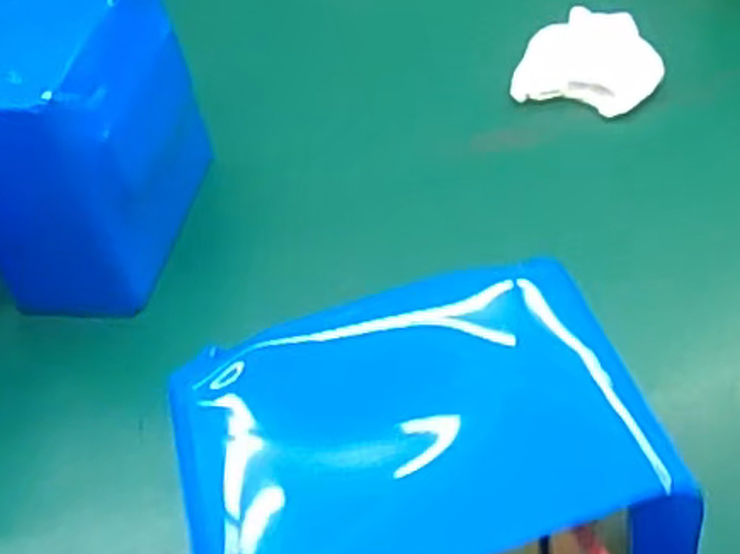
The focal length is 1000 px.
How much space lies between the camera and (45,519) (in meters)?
0.491

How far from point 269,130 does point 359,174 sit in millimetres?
64

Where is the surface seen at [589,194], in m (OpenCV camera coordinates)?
(0.135, -0.051, 0.600)

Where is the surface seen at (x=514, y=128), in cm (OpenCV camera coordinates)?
(9.4, -9.6, 63.6)

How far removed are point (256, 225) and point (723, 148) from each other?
288 millimetres

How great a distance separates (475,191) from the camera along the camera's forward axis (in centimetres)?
61.4

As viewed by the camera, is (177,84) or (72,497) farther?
(177,84)

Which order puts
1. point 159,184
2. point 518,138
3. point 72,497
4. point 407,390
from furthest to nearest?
point 518,138
point 159,184
point 72,497
point 407,390

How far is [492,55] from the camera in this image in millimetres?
699

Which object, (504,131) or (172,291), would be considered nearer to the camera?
(172,291)

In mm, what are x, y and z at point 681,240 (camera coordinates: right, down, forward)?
(181, -21, 561)

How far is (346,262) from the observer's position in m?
0.591

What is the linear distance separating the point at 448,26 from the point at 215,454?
526mm

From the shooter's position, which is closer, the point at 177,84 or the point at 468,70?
the point at 177,84

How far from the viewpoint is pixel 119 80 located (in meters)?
0.508

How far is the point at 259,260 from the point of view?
23.15 inches

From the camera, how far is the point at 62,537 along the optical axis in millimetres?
482

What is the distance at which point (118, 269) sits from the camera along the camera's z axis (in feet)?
1.786

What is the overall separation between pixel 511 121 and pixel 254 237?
7.16 inches

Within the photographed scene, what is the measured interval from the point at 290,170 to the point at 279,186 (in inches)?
0.53

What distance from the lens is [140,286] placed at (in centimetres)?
56.6

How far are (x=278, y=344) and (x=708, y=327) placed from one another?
0.263 metres

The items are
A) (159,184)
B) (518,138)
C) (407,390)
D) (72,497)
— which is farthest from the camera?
(518,138)
